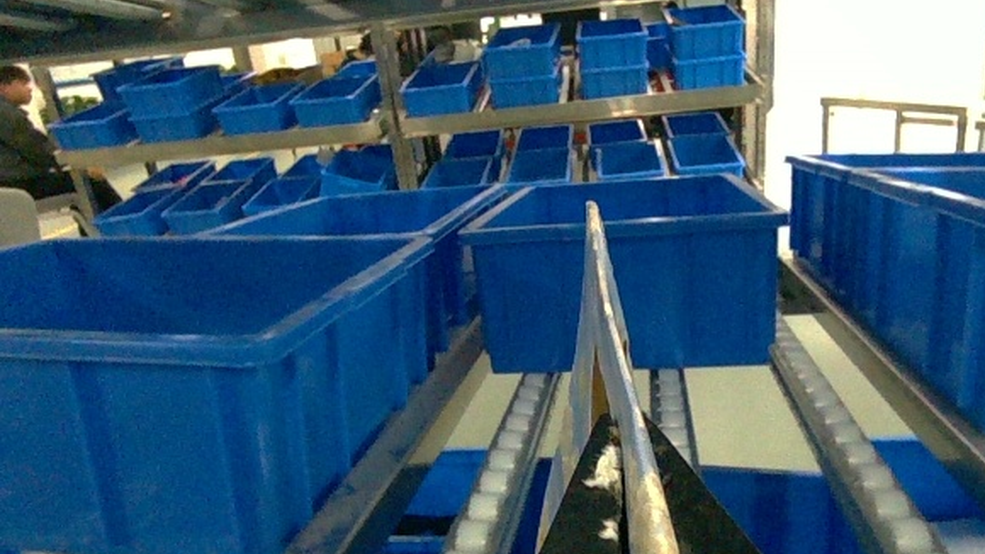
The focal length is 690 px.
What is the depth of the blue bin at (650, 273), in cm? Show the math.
Physical size: about 31.9 cm
Edges: (480, 283), (777, 267)
Size in pixels = sqrt((777 - 480)^2 + (283 - 267)^2) = 297 px
Depth = focal length * physical size / size in pixels = 690 * 31.9 / 297 = 74.1 cm
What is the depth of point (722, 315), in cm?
74.4
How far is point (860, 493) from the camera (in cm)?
50.0
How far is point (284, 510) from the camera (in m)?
0.44
